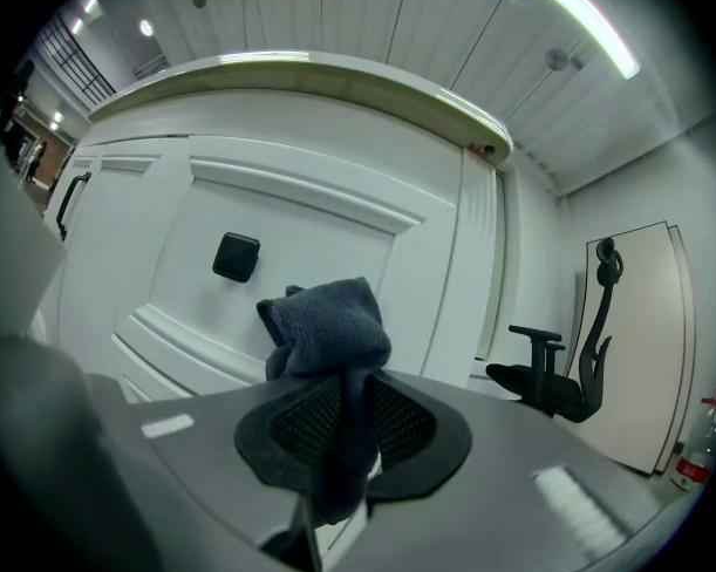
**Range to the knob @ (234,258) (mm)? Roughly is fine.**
99

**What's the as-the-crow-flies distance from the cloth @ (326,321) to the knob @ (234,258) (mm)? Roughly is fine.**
72

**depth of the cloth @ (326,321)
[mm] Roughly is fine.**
96

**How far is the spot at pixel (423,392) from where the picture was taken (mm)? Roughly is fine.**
73

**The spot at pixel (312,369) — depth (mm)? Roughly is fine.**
95

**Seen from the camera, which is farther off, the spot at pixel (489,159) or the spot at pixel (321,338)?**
spot at pixel (489,159)

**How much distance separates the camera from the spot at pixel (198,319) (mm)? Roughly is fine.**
107

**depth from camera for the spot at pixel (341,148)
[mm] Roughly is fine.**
127

